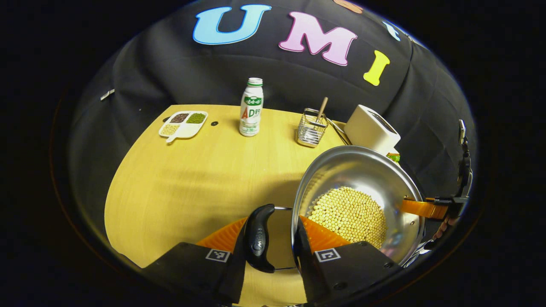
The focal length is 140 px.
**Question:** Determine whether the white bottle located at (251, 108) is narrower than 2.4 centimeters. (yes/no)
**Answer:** No

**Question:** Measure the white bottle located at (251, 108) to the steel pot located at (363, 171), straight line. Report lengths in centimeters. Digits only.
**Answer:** 31.7

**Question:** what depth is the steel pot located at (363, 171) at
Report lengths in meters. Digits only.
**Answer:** 0.212

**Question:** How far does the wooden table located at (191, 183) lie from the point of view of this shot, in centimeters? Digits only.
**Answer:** 27.3

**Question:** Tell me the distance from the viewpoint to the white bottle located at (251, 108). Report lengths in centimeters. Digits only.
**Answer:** 34.5

